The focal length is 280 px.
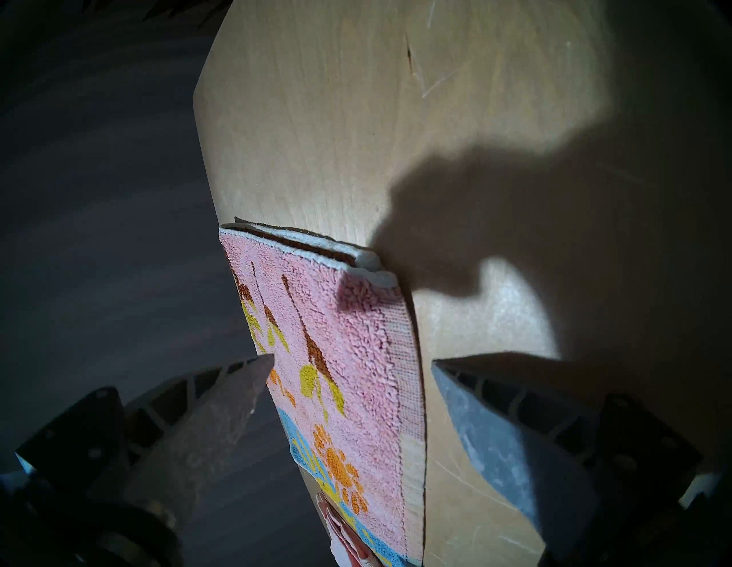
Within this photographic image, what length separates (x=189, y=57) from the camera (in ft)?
2.187

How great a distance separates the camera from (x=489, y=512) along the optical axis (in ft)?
0.373

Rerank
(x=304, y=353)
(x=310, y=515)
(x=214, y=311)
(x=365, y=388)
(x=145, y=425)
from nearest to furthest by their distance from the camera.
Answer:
(x=145, y=425), (x=365, y=388), (x=304, y=353), (x=214, y=311), (x=310, y=515)

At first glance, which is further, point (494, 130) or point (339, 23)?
point (339, 23)

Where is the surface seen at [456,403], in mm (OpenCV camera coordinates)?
(30, 39, 86)

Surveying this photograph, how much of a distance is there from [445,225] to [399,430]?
11.6 cm

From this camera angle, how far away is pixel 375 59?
8.9 centimetres

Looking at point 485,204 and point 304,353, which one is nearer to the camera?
point 485,204

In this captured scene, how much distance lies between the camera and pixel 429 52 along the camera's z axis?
0.238 feet

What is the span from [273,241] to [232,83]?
139 mm

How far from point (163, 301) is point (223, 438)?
0.943m

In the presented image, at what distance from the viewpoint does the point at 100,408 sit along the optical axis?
0.162 ft

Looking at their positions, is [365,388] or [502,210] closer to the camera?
[502,210]

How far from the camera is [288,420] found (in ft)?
1.237

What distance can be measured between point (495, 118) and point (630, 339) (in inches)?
2.50

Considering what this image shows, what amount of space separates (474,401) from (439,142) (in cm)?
7.7

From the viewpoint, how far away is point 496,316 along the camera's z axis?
0.277 feet

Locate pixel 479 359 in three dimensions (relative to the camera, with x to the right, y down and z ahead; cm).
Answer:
(4.1, 2.8, 9.5)

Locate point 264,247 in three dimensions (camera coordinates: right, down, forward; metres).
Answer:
(-0.073, -0.026, 0.208)

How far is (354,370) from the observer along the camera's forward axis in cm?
15.9

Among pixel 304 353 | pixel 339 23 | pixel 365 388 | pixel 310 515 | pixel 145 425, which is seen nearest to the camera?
pixel 145 425

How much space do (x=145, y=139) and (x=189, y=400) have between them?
3.047 ft

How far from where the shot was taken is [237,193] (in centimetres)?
27.4
